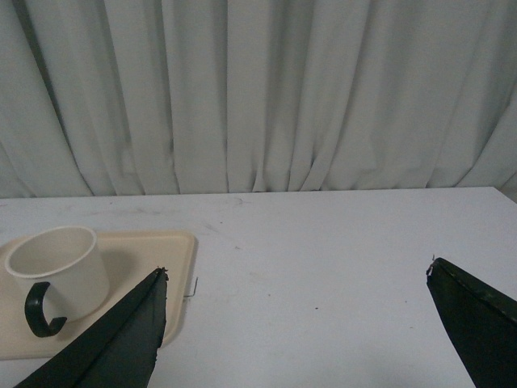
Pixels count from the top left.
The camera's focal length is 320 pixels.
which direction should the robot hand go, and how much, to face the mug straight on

22.4 cm left, 17.1 cm down.

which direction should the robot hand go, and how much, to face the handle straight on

23.1 cm left, 19.1 cm down.

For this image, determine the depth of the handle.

~31.6 cm.

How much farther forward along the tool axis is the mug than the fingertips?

~18.3 cm.

